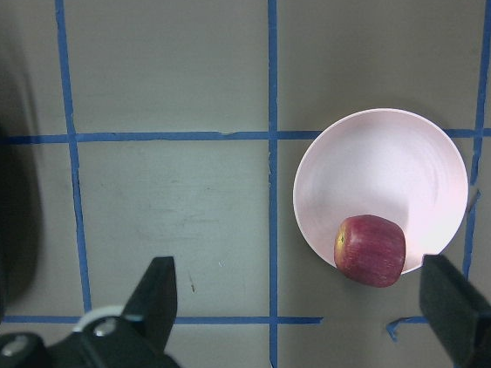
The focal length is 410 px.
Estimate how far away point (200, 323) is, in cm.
52.3
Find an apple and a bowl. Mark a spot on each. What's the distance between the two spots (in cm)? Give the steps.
Apple: pixel (370, 243), depth ≈ 42.2 cm
Bowl: pixel (384, 162), depth ≈ 47.7 cm
Difference in the image plane ≈ 9.0 cm
Depth difference = 47.7 - 42.2 = 5.5 cm
Total distance = √(difference in the image plane² + depth difference²) = √(9.0² + 5.5²) = 10.5 cm
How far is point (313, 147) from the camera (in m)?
0.453
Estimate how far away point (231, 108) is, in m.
0.473
